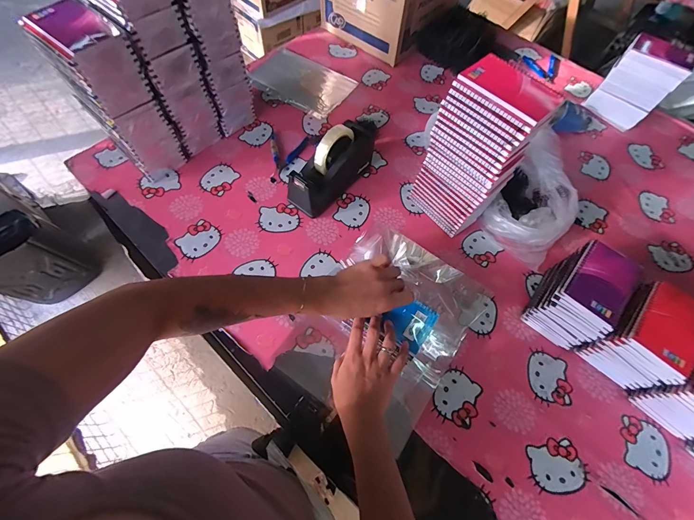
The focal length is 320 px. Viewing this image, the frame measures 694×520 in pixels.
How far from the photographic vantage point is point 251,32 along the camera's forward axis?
207.8cm

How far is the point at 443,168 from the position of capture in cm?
59.2

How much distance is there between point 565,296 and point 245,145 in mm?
728

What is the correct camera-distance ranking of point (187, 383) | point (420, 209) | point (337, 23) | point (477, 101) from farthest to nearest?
point (187, 383), point (337, 23), point (420, 209), point (477, 101)

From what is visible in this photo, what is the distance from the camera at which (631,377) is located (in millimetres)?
527

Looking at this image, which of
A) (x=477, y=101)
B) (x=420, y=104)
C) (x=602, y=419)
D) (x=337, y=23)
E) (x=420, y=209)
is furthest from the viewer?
(x=337, y=23)

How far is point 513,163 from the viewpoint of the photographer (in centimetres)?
52.7

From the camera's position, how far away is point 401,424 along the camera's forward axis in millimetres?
514

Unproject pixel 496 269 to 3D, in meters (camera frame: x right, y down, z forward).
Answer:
(0.301, 0.020, 0.652)

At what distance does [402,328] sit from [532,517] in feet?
1.058

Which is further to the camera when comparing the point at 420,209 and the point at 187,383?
the point at 187,383

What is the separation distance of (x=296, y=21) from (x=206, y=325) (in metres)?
2.395

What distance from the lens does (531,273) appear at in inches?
25.67

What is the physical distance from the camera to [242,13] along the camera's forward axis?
205.2 centimetres

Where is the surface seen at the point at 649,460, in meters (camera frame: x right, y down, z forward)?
(0.478, 0.317, 0.514)

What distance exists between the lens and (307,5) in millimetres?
2082

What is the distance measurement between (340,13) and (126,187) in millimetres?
770

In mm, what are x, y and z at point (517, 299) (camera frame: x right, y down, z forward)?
(328, 76, 624)

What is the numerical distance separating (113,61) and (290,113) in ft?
1.320

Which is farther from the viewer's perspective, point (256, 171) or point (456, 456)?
point (256, 171)

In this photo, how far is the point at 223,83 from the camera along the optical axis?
68.4 centimetres

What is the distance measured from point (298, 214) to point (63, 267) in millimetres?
1296

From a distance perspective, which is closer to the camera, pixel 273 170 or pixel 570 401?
pixel 570 401
